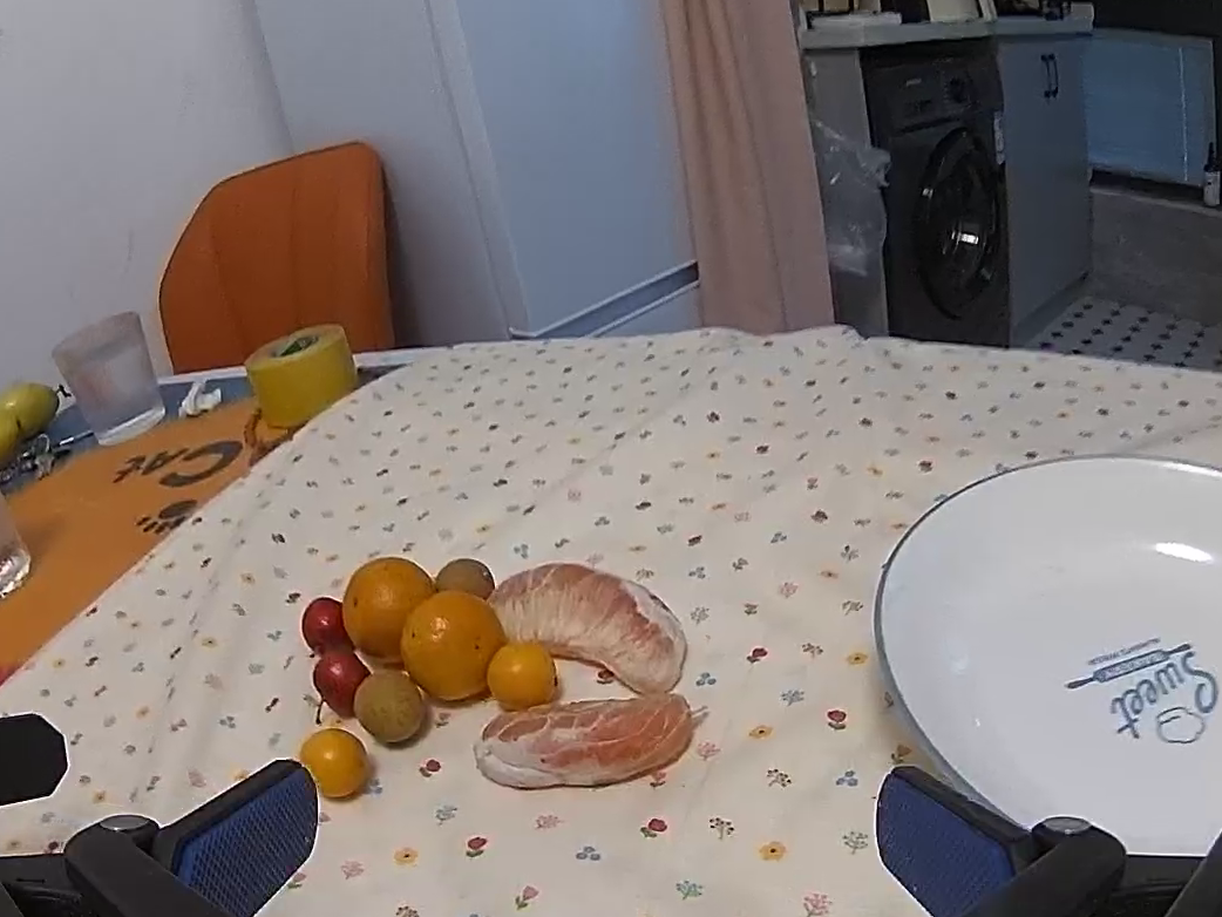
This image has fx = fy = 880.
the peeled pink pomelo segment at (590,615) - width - 3.6 cm.
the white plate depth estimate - 26.3 cm.
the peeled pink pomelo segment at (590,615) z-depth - 33.0 cm.
